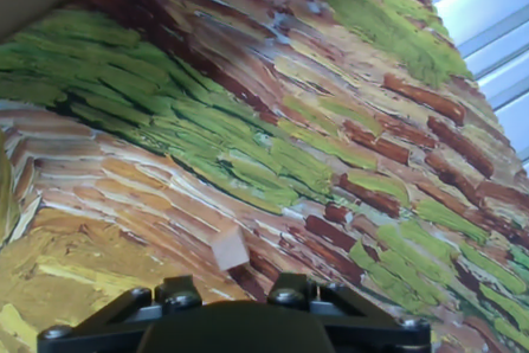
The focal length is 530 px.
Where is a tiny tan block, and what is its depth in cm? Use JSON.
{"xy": [228, 244], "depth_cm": 33.4}
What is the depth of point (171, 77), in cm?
34.5
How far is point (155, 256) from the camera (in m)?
0.350
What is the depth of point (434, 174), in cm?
34.8
